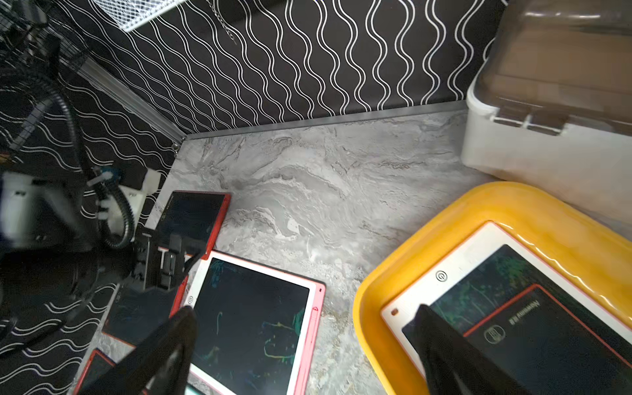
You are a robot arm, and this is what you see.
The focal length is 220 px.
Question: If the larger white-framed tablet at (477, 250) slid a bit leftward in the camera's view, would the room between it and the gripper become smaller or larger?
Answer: smaller

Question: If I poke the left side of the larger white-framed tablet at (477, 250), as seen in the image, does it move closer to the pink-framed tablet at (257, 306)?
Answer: no

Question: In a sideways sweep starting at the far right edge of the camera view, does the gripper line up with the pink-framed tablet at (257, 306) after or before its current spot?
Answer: after

